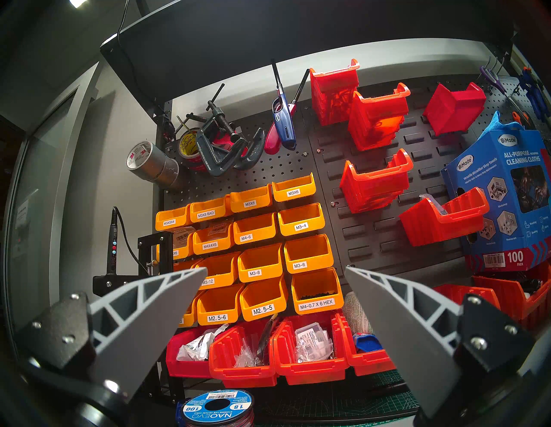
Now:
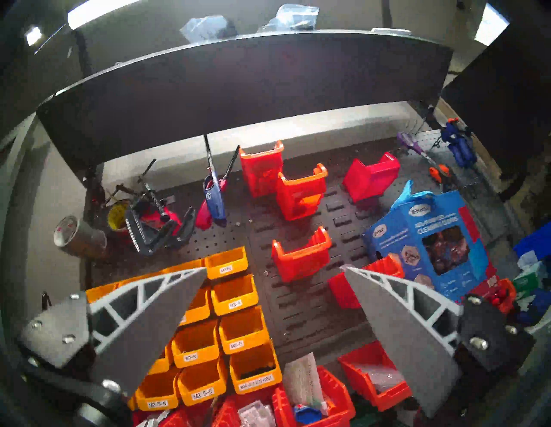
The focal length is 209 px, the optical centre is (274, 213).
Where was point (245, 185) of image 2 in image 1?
[315, 114]
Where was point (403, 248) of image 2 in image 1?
[490, 181]
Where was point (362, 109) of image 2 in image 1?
[440, 42]
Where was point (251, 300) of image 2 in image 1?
[317, 224]
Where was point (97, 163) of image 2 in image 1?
[165, 101]
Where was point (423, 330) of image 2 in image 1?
on the gripper
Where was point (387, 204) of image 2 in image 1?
[471, 139]
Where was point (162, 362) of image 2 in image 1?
[226, 277]
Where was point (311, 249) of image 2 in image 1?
[389, 171]
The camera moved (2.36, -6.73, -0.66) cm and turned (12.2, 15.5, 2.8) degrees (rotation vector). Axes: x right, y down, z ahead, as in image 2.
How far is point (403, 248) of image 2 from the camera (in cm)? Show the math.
In image 1: (490, 181)
Lens distortion: too large to triangulate
Depth by eye: about 40.0 cm
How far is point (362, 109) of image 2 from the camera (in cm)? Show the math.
In image 1: (440, 42)
Lens distortion: too large to triangulate
Depth by eye: about 99.3 cm
